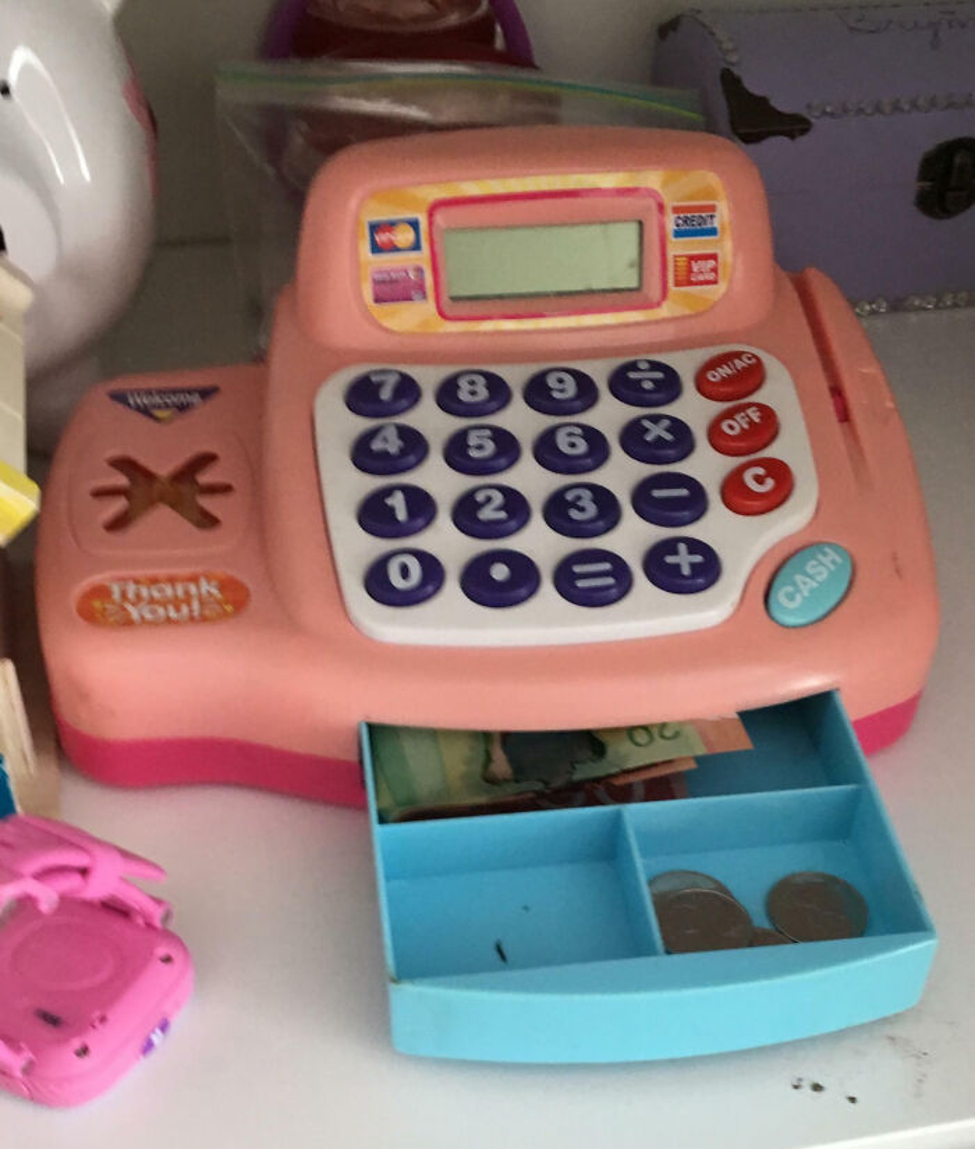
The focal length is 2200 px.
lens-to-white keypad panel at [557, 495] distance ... 539 millimeters
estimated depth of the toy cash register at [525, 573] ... 524 millimeters
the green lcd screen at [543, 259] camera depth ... 572 millimeters
